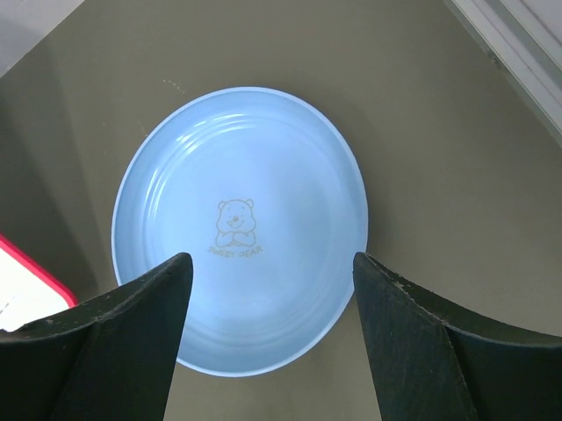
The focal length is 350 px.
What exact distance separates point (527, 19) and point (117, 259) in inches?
12.72

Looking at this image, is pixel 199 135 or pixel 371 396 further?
pixel 199 135

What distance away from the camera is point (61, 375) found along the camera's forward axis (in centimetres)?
5.8

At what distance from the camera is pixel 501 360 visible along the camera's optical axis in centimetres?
5.1

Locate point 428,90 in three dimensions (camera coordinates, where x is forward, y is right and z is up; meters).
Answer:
(0.227, 0.098, 0.082)

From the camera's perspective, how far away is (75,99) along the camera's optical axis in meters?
0.35

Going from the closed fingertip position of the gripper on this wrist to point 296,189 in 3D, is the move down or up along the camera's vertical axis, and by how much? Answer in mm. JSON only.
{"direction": "up", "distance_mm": 37}

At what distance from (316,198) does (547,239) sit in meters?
0.14

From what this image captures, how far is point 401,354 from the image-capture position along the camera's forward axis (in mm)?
92

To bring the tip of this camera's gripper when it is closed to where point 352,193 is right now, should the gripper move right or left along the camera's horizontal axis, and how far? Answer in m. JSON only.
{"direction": "right", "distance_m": 0.049}

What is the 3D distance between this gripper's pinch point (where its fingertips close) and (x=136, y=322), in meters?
0.07

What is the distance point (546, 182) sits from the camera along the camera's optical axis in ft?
0.65

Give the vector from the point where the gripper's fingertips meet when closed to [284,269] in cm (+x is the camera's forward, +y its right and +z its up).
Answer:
(8.8, 0.6, -1.8)

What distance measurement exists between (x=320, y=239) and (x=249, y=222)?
52mm

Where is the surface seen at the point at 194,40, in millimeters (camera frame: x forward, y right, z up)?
(301, -76, 153)

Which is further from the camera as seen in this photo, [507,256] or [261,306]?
[261,306]

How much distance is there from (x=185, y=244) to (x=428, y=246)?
0.17m

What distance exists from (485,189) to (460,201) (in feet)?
0.05

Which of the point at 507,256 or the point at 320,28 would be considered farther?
the point at 320,28

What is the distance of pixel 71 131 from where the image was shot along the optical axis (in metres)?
0.34

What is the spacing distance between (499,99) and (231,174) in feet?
0.60

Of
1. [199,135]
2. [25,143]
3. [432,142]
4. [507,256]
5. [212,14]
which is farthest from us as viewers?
[25,143]

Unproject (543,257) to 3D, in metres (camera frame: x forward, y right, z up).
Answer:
(0.194, 0.149, -0.025)

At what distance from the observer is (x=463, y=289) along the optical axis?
20.5 cm

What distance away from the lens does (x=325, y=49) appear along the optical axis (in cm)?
25.6

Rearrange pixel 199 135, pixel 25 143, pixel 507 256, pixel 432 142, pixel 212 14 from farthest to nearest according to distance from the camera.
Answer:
pixel 25 143
pixel 212 14
pixel 199 135
pixel 432 142
pixel 507 256

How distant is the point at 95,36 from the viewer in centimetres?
34.8
